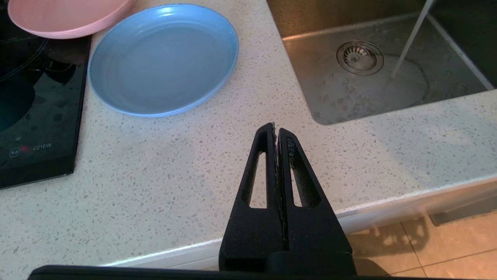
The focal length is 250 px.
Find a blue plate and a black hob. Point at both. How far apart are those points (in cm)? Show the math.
Blue plate: at (163, 58), depth: about 37.8 cm
Black hob: at (35, 117), depth: about 32.7 cm
Difference across the image: about 17.8 cm
Depth difference = 37.8 - 32.7 = 5.1 cm
Distance = sqrt(difference across the image^2 + depth difference^2) = sqrt(17.8^2 + 5.1^2) = 18.5 cm
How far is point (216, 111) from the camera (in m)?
0.320
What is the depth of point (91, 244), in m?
0.254
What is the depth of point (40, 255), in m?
0.252
